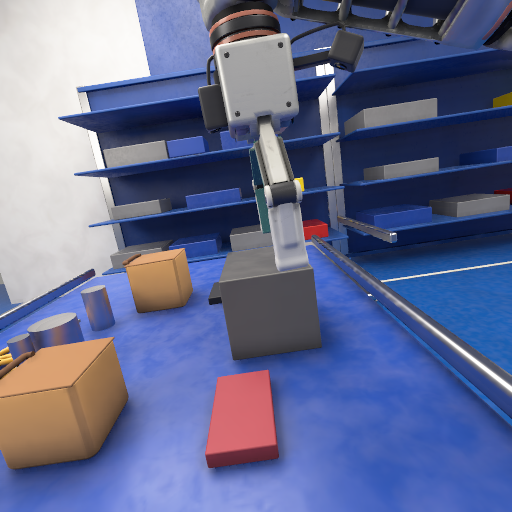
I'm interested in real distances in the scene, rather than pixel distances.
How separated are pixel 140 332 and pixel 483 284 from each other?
9.620 feet

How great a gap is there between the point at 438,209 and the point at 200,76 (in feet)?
10.08

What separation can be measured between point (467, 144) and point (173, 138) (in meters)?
3.47

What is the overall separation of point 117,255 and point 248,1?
3.23 metres

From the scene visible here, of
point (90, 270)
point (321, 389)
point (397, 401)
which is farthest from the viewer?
point (90, 270)

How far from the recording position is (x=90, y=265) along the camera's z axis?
413.1 cm

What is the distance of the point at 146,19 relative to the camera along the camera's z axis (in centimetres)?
345.7

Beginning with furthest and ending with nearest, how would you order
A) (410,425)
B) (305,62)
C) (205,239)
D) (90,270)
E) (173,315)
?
(205,239) > (90,270) > (173,315) > (410,425) > (305,62)

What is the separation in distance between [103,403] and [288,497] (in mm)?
228

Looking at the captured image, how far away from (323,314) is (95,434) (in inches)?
15.78

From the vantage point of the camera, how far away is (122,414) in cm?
38.3

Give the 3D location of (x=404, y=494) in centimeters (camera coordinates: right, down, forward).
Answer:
(12.0, 19.2, 24.1)

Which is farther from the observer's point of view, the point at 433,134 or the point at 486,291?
the point at 433,134

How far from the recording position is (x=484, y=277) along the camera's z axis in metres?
2.70

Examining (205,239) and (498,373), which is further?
(205,239)

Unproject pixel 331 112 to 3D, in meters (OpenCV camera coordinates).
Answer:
(0.861, -1.636, 3.404)

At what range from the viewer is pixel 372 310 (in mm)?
558

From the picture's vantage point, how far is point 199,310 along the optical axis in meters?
0.69

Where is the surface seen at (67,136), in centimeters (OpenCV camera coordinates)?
(-236.7, -150.1, 375.0)

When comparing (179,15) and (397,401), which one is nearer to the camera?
(397,401)

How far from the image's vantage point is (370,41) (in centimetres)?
323.3

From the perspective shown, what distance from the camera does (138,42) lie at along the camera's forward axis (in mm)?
3534

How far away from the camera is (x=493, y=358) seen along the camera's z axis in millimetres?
1639
